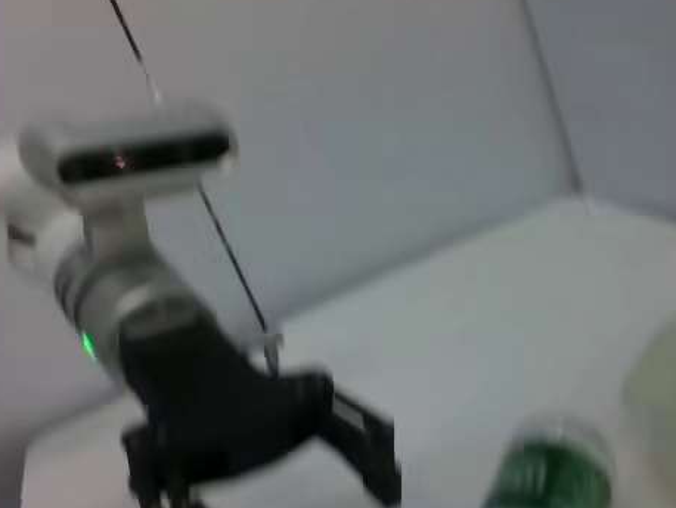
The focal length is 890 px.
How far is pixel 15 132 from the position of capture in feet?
2.62

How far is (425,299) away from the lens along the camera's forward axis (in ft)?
2.66

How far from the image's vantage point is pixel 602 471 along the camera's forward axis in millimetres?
435

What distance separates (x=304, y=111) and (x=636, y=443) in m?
0.47

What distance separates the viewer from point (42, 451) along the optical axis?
31.56 inches

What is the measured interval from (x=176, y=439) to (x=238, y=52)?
0.51 meters

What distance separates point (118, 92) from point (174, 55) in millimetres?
59

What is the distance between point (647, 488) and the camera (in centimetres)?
46.9

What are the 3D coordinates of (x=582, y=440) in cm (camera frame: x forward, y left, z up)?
(44.4, -12.4, -9.5)

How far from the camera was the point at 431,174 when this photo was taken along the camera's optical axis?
89.8 cm

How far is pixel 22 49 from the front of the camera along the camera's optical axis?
79.0 centimetres

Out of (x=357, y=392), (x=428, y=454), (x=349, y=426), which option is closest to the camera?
(x=349, y=426)

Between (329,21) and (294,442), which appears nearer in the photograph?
(294,442)

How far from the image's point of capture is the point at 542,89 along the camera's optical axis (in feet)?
2.94

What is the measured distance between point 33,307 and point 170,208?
0.491 feet

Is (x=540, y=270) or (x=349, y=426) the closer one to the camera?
(x=349, y=426)

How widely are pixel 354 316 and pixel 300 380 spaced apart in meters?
0.40

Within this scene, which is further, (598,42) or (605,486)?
(598,42)

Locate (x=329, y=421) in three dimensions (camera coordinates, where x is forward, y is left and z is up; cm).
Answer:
(41.9, 0.4, -7.9)

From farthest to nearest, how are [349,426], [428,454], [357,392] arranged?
[357,392], [428,454], [349,426]

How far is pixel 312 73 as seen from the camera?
847 mm

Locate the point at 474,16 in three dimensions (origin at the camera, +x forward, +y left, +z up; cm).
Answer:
(86.3, -13.1, 22.7)

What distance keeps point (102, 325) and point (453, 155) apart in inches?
20.72
